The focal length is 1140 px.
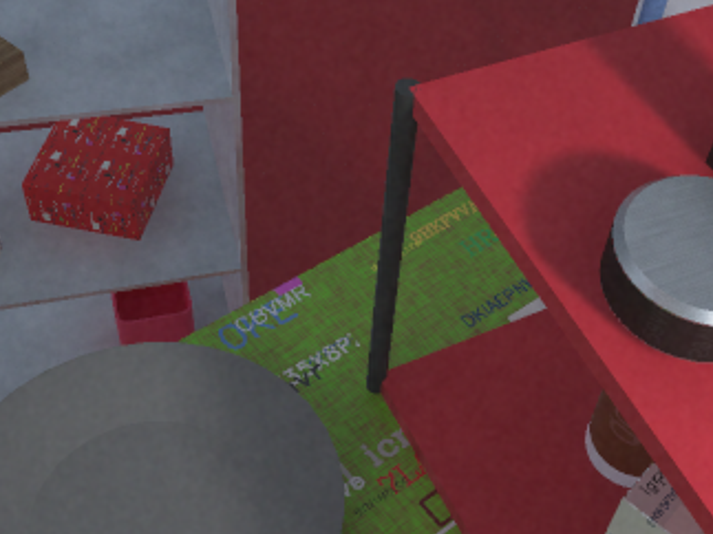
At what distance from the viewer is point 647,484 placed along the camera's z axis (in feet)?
1.786

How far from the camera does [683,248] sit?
470mm

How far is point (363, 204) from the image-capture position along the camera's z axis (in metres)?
1.961

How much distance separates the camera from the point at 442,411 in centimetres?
76.1

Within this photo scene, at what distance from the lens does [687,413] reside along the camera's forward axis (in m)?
0.460

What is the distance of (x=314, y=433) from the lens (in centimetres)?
74.2

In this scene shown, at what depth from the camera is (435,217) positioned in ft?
2.908

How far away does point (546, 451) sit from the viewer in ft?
2.444
